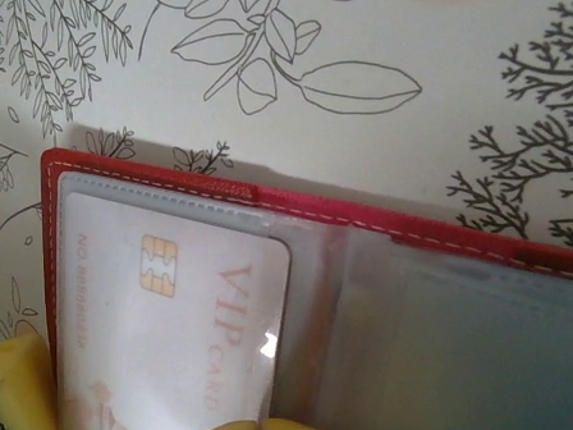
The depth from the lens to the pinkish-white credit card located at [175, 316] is 0.103 metres.
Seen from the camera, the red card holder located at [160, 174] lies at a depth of 0.104 metres.
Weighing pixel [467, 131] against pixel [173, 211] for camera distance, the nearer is pixel [467, 131].
